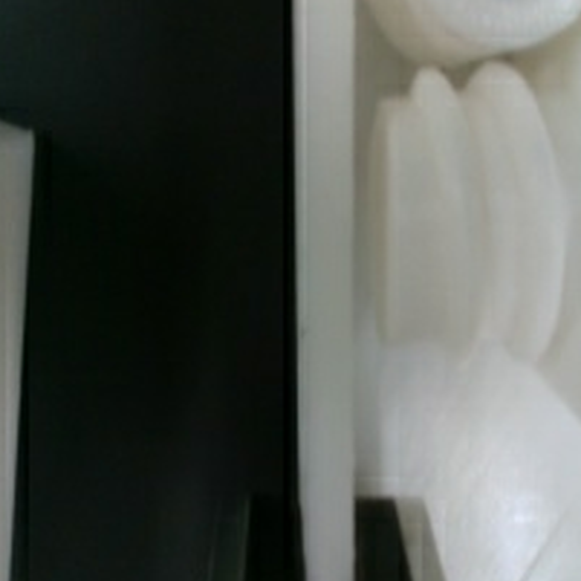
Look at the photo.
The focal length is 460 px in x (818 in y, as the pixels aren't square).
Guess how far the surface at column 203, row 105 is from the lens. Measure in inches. 3.5 in
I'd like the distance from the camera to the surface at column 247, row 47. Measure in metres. 0.087 m
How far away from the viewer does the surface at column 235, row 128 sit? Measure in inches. 3.5 in
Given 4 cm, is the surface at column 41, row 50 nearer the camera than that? No
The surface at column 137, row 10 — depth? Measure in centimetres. 8.5 cm
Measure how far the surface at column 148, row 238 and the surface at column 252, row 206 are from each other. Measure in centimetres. 2.1 cm
